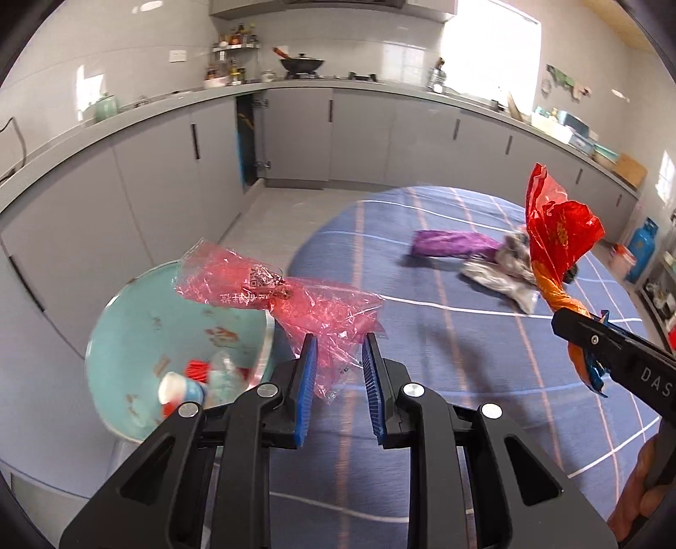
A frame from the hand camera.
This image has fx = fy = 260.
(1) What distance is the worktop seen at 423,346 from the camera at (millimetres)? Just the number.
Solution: 199
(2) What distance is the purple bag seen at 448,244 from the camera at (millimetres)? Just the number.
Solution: 262
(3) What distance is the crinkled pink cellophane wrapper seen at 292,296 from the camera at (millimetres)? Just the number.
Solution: 133
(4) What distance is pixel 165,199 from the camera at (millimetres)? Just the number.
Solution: 707
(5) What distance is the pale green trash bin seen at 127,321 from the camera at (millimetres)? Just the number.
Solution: 243
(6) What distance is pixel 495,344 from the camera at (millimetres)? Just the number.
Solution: 206
